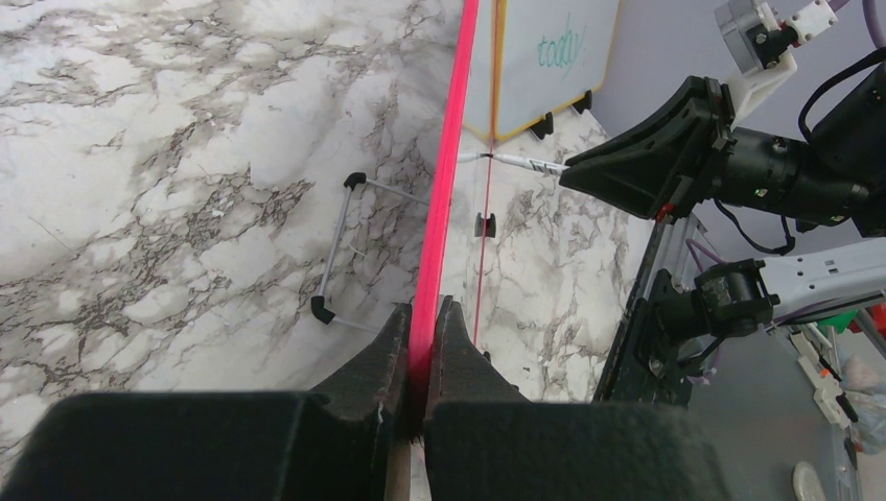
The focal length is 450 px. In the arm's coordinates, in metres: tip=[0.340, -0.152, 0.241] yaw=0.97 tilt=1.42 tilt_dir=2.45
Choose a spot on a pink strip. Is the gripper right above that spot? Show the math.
Pink strip: at (444, 176)
Going straight down, the gripper lands at: (266, 419)
Gap right in the image ≈ -0.014 m (measured in the arm's xy plane; from this camera angle, the point appears right of the landing spot)
Gap up in the image ≈ 0.027 m
Image right, in the arm's axes = (cos(yaw), sin(yaw)) = (cos(0.97), sin(0.97)) = (0.565, 0.825)
Image up, in the arm's axes = (-sin(yaw), cos(yaw)) = (-0.825, 0.565)
Move = gap right * image right + gap up * image up = -0.014 * (0.565, 0.825) + 0.027 * (-0.825, 0.565) = (-0.030, 0.004) m
Goal = tip + move = (0.340, -0.152) + (-0.030, 0.004) = (0.310, -0.148) m
Length of the move = sqrt((-0.030)^2 + 0.004^2) = 0.030 m
Lined up (within 0.02 m)? 0.030 >= 0.02, so no
